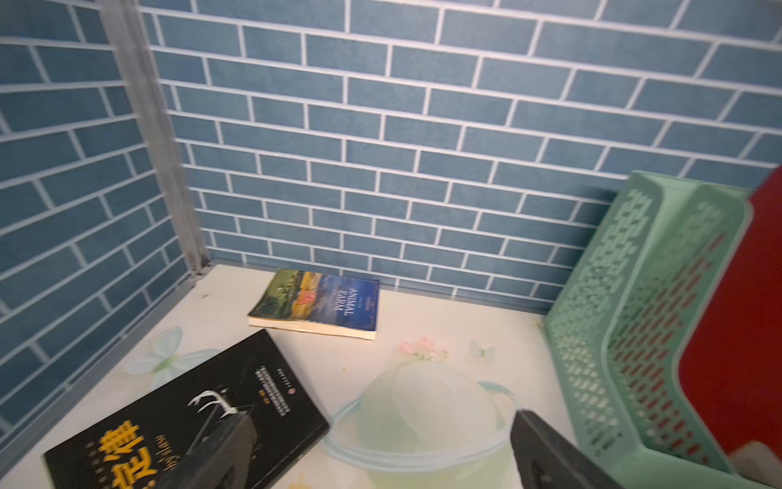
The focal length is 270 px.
[INFO] more remote of the blue paperback and the black book: the blue paperback
[INFO] the blue paperback major axis length: 207 millimetres
